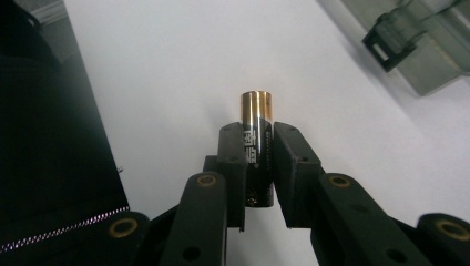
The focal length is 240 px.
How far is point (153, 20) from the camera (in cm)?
17.9
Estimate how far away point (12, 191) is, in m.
0.143
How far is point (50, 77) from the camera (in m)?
0.172
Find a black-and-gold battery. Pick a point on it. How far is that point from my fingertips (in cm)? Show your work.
Where the fingertips would meet: at (253, 146), depth ≈ 11.2 cm
Black-and-gold battery: at (256, 113), depth ≈ 9.8 cm
Ahead = object depth - fingertip depth = 9.8 - 11.2 = -1.4 cm
Right of the fingertips ≈ 0.0 cm
Down from the fingertips ≈ -1.4 cm
Distance = √(ahead² + right² + down²) = √((-1.4)² + 0.0² + (-1.4)²) = 2.0 cm
